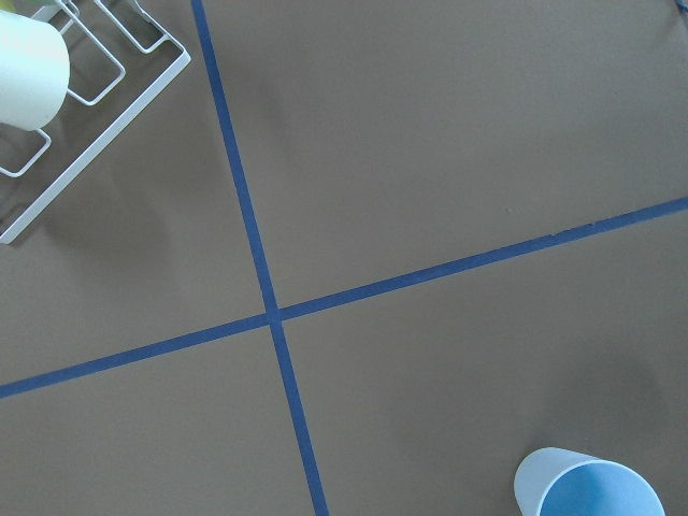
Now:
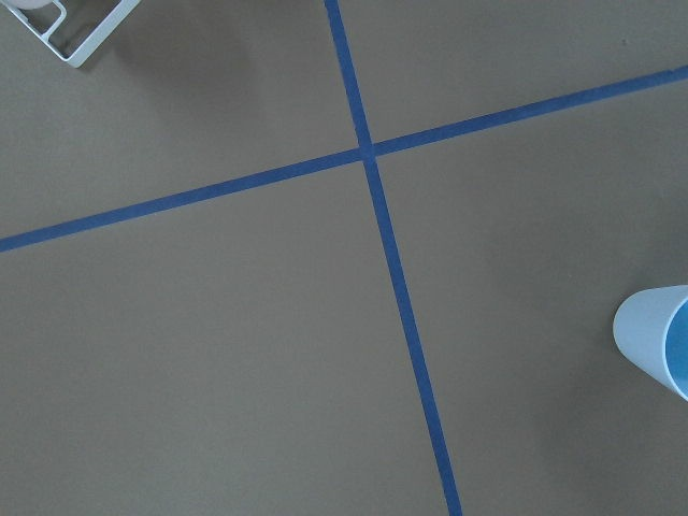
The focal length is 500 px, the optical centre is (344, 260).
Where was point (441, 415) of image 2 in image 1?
out of view
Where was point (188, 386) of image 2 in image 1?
out of view
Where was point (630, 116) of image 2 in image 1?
[517, 279]
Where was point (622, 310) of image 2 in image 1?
[522, 468]
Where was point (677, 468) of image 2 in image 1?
out of view
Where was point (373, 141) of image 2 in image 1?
[279, 306]
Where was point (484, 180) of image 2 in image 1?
[384, 341]
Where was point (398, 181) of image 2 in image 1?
[303, 344]
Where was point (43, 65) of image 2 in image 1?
out of view
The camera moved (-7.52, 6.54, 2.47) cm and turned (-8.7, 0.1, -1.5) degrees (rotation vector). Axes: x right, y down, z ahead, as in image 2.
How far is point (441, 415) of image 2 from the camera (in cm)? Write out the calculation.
Match in image 1: out of view, so can't triangulate
Estimated depth: about 38.0 cm
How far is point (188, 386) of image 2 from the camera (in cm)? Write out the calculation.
Match in image 1: out of view, so can't triangulate
Estimated depth: about 39.0 cm
